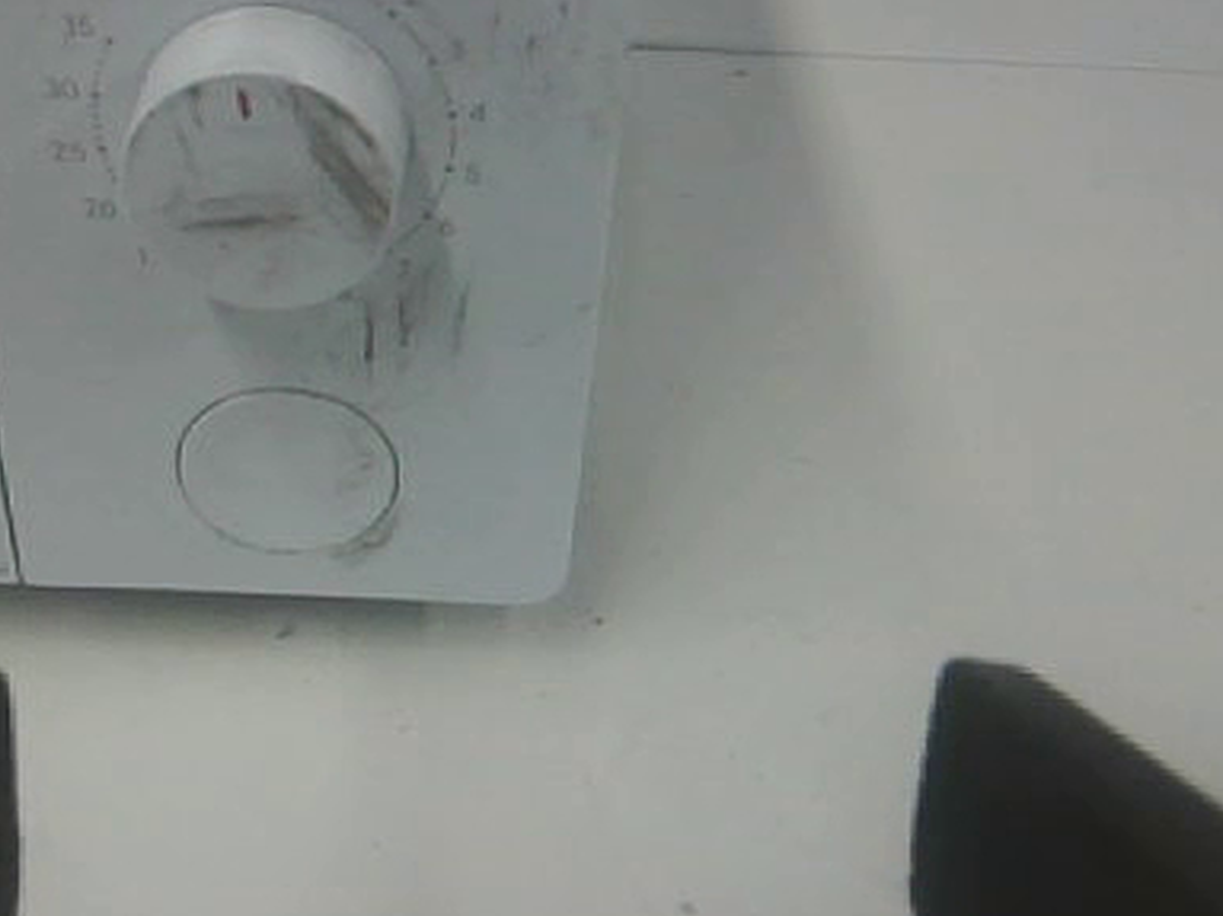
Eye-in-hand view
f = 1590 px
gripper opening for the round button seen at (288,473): 3.5 centimeters.
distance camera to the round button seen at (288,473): 25.5 centimeters.
